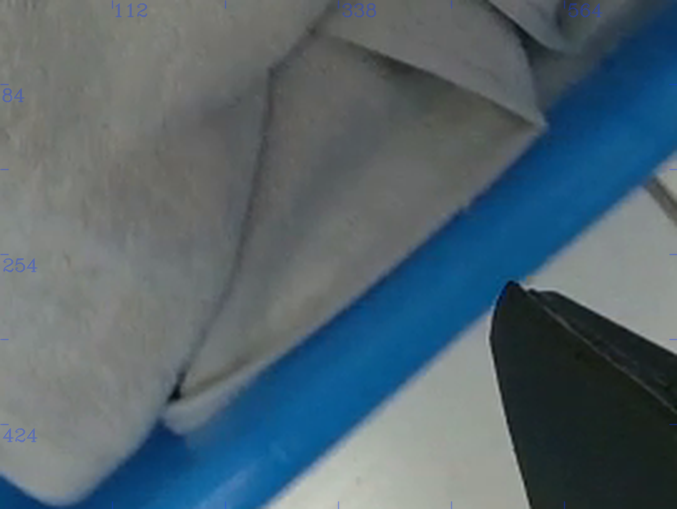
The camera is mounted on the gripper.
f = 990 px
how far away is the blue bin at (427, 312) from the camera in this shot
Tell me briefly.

Depth: 23.0 centimeters.

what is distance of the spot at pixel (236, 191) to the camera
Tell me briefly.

Depth: 22.6 centimeters.

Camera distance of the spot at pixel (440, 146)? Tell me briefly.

Roughly 24.3 centimeters.

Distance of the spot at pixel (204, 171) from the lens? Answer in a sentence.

Its depth is about 21.9 centimeters.

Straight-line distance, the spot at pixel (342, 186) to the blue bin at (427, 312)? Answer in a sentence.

The distance is about 3.7 centimeters.

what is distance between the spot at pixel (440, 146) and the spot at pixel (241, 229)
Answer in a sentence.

I get 5.2 centimeters.

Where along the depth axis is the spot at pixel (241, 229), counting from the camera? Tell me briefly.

Around 23.3 centimeters.

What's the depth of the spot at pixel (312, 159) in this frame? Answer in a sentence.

It's about 23.6 centimeters away.

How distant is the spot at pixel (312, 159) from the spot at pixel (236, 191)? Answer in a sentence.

The distance is about 2.1 centimeters.

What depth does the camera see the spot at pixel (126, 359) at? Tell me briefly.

23.8 centimeters from the camera.

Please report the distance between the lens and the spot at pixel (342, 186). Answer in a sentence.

It's 24.2 centimeters away.

